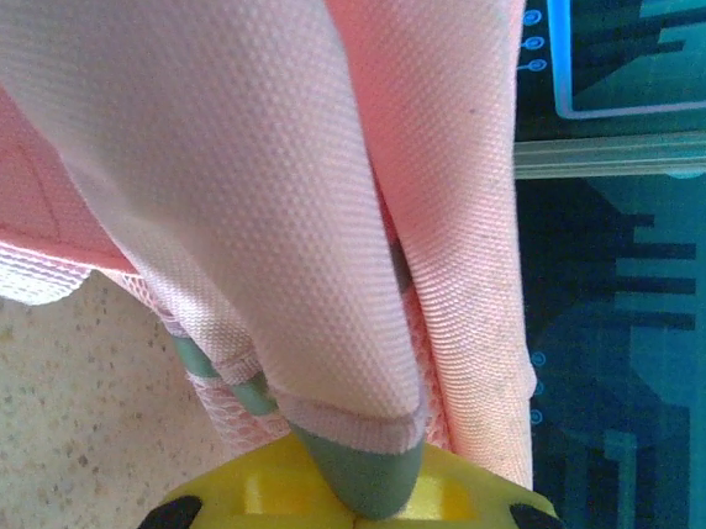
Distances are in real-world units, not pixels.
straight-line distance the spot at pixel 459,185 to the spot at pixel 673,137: 0.662m
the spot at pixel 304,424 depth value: 0.063m
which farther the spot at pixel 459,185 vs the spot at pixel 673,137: the spot at pixel 673,137
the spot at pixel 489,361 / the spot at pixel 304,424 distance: 0.039m
